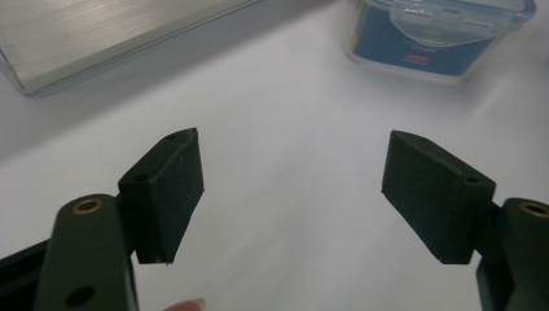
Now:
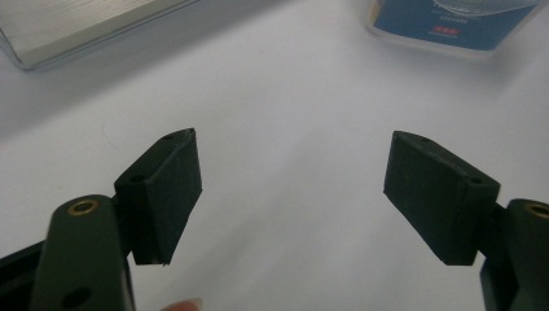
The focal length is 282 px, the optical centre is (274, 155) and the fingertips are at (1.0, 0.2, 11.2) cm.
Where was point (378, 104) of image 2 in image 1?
[359, 122]
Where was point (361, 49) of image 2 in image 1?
[342, 74]
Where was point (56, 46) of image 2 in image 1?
[57, 72]
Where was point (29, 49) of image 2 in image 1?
[31, 76]
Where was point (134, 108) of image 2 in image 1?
[129, 129]
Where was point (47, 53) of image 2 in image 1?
[48, 80]
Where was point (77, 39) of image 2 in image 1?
[77, 66]
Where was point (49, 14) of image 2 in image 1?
[52, 44]
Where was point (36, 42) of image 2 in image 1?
[39, 69]
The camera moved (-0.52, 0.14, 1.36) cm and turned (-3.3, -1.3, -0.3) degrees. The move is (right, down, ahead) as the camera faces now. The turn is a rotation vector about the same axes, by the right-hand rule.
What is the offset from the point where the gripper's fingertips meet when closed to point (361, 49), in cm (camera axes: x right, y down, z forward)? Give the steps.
Same point in image 1: (342, 74)
Lens distortion: small, but the shift is too small to rely on once the turn is undone
Depth by eye ≈ 22.9 cm
Right of the camera = (x − centre x) × depth ÷ focal length = (361 − 274) × 22.9 ÷ 282 = 7.1 cm
Down from the camera = (y − centre y) × depth ÷ focal length = (49 − 155) × 22.9 ÷ 282 = -8.6 cm
From the fingertips = (right, down, depth) − fingertips = (7.1, -8.6, 22.9) − (1.0, 0.2, 11.2) = (6.1, -8.8, 11.7) cm
Between the fingers? no
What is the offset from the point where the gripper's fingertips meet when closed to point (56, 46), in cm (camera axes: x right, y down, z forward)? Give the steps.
Same point in image 1: (57, 72)
Lens distortion: small
Without the rotation = (57, 72) rotated by (3.3, 1.3, 0.3) degrees = (64, 54)
Shift in x = 64 − 56 = 8 px, too small to triangulate
Depth by eye ≈ 18.9 cm
Right of the camera ≈ -14.8 cm
Down from the camera ≈ -7.4 cm
From the fingertips = (right, down, depth) − fingertips = (-14.8, -7.4, 18.9) − (1.0, 0.2, 11.2) = (-15.8, -7.6, 7.7) cm
Between the fingers? no
